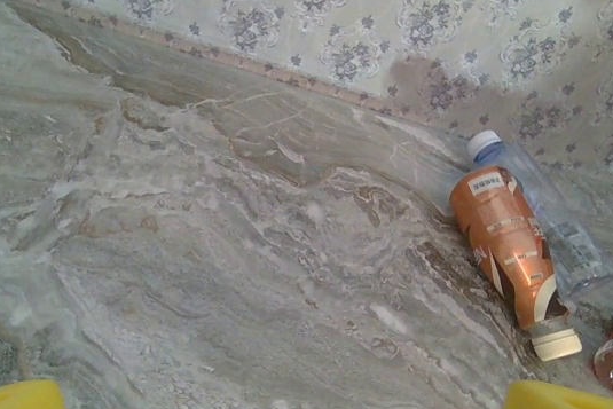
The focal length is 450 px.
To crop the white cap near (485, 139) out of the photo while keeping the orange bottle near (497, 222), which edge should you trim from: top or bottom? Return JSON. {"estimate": "top"}
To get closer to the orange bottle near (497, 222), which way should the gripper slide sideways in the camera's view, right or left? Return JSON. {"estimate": "right"}
